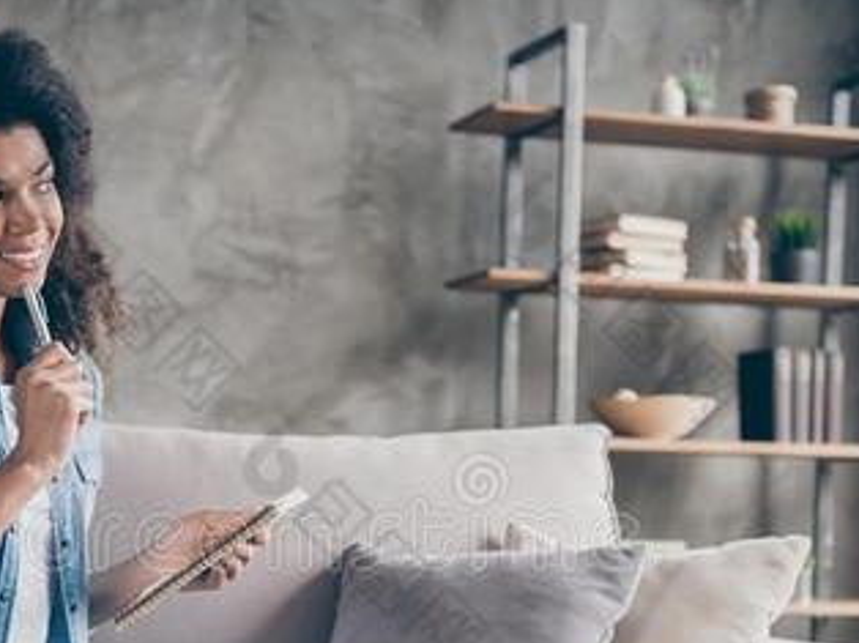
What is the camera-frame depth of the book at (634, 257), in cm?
420.7
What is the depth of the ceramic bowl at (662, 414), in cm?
421.9
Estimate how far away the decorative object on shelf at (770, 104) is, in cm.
425.8
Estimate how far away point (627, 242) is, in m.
4.191
